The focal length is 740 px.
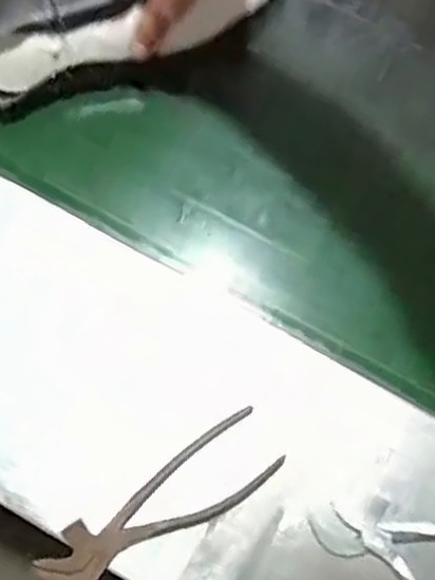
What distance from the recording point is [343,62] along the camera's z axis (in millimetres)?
680

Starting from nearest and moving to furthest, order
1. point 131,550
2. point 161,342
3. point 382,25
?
point 131,550 → point 161,342 → point 382,25

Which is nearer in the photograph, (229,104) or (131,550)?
(131,550)

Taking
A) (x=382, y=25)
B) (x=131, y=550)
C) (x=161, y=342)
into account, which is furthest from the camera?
(x=382, y=25)

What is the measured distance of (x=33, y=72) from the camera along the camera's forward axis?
24.74 inches

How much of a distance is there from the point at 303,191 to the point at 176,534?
309 mm

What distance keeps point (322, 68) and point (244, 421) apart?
33.1 cm

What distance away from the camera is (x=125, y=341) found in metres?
0.595

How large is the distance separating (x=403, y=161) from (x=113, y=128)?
0.265m

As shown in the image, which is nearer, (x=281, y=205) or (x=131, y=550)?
(x=131, y=550)

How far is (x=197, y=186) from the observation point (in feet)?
2.104

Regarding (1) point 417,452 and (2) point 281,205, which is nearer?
(1) point 417,452

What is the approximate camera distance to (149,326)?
597 mm

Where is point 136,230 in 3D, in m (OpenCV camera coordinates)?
(-0.070, -0.051, 0.643)

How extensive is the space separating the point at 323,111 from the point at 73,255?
10.32 inches

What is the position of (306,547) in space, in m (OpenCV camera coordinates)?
(0.066, 0.191, 0.549)

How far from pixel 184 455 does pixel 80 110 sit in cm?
33.3

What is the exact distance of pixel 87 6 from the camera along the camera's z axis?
60.6 centimetres

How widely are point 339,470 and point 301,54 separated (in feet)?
1.230

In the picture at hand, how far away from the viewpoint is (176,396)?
0.582 metres

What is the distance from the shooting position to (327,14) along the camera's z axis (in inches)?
26.83

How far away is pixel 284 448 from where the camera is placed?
22.19 inches

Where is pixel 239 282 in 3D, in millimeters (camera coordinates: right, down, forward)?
(18, -6, 622)
